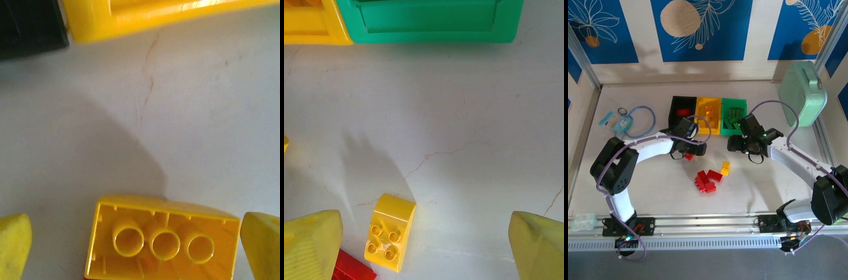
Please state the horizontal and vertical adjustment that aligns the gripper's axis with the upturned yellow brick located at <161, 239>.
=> Right 1.0 centimeters; down 0.5 centimeters.
